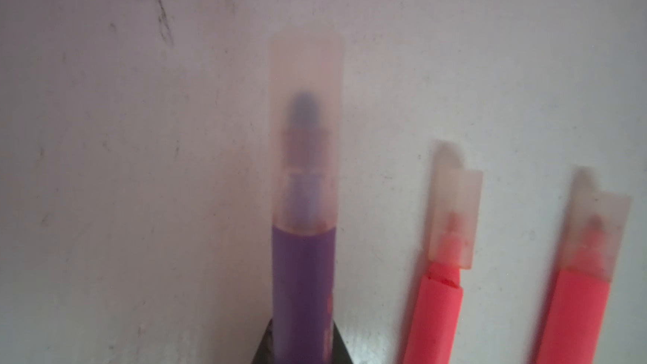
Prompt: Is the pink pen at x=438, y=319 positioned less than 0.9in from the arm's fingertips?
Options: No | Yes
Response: No

